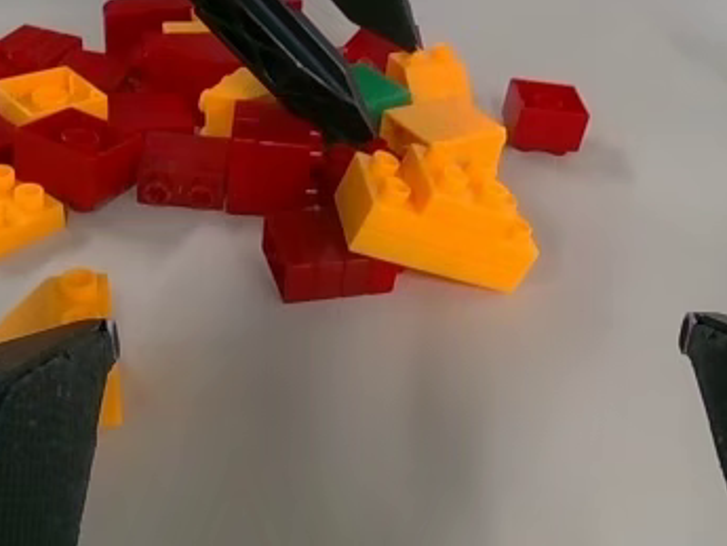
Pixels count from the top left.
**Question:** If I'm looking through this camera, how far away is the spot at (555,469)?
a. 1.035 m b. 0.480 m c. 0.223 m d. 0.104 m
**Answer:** c

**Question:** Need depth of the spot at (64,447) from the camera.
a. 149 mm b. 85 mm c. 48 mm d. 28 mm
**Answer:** b

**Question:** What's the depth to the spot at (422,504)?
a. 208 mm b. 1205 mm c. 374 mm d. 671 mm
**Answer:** a

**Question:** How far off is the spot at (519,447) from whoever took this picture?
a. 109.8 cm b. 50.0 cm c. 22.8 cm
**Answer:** c

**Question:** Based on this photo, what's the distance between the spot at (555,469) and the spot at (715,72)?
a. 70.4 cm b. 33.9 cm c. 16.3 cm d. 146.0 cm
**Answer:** b

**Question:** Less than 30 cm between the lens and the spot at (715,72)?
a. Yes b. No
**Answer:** b

